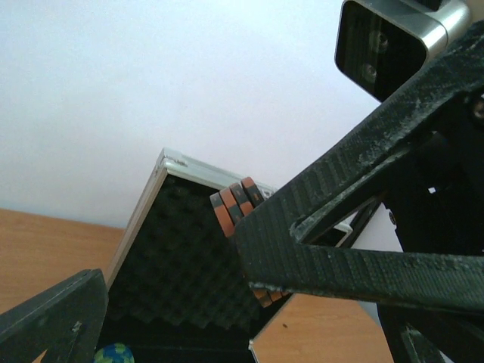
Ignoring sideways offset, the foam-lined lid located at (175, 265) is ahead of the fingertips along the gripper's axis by 15.7 centimetres.
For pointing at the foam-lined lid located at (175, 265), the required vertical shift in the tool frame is down.
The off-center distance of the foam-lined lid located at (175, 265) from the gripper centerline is 6.5 centimetres to the left.
